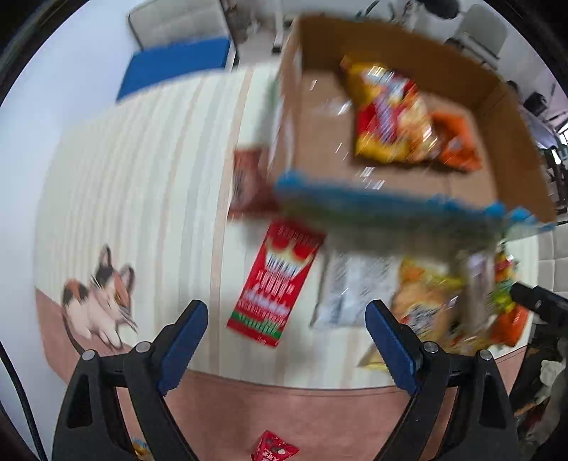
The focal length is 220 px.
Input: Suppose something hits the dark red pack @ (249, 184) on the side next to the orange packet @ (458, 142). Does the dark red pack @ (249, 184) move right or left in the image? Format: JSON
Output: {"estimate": "left"}
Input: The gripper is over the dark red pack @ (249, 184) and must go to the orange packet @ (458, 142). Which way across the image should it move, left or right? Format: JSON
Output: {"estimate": "right"}
